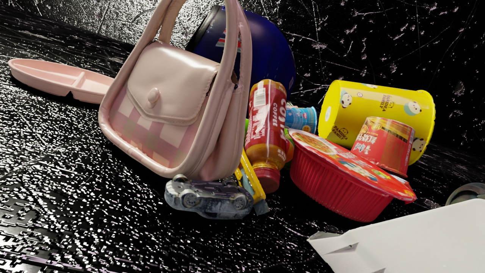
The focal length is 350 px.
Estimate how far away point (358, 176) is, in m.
0.468
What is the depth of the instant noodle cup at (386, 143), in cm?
79.4
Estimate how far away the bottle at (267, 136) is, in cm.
49.2
